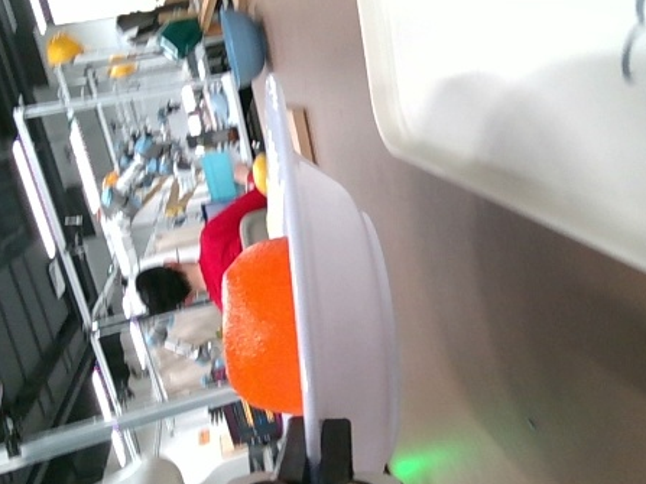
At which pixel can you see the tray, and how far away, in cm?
(587, 68), 18.7 cm

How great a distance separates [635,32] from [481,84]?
3.87 inches

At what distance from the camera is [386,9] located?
354 mm

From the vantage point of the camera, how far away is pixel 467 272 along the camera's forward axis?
338 mm

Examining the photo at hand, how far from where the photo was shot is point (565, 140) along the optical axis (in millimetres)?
208

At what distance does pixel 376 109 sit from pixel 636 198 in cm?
23.4

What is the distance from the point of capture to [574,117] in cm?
20.0

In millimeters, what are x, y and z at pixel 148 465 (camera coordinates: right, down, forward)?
(-263, 338, 858)

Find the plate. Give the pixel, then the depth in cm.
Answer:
(356, 311), 16.7 cm

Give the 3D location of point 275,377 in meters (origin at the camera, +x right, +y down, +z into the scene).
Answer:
(-0.017, 0.049, 0.205)

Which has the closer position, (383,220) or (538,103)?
(538,103)

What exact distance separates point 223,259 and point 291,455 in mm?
1916

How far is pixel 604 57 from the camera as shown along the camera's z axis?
177 millimetres

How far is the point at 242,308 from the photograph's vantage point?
212mm

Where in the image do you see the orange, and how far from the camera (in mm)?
[260, 327], 207 mm

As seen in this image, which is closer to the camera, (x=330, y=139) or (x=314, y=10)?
(x=314, y=10)

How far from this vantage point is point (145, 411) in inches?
57.11

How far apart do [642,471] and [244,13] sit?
3.024 feet

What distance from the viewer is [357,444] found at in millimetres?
162

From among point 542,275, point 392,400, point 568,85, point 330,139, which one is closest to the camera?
point 392,400
